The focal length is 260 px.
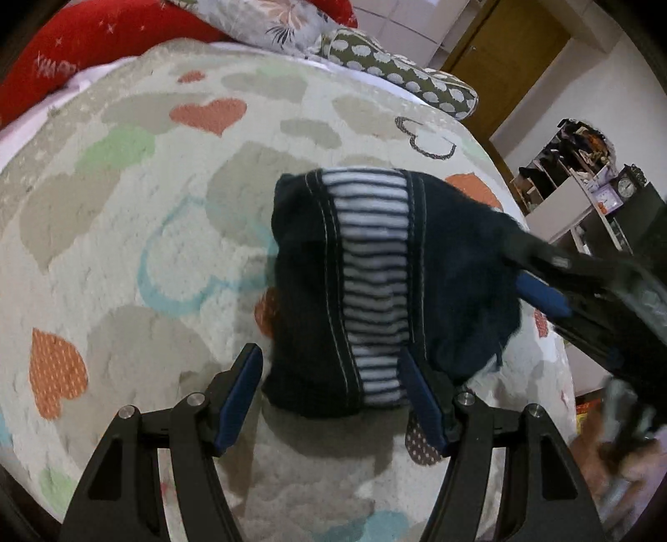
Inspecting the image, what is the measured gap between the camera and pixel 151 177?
0.160m

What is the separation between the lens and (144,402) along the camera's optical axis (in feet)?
0.317

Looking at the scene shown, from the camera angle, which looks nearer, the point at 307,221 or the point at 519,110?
the point at 307,221

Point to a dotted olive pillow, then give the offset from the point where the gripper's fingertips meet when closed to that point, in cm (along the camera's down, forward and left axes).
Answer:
(400,75), offset (-52.9, 32.5, -16.9)

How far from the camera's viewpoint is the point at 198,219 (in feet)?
0.521

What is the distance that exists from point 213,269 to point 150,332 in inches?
2.20

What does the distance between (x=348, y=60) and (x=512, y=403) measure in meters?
0.694

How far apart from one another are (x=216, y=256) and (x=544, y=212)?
1.815 meters

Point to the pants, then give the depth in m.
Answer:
(375,288), 0.112 m

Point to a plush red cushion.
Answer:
(84, 46)

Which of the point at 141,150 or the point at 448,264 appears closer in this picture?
the point at 448,264

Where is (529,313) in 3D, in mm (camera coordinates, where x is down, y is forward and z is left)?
(41, 243, -243)

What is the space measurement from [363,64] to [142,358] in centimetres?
66.8

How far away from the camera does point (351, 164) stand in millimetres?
244

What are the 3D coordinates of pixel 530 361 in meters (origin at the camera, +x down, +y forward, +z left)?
(0.089, 0.208, -0.219)

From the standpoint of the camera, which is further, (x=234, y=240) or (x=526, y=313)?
(x=526, y=313)

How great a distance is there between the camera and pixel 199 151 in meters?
0.189

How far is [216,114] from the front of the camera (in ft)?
0.727

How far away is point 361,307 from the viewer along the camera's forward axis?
11.4cm

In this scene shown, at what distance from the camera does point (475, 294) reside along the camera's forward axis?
0.119 metres
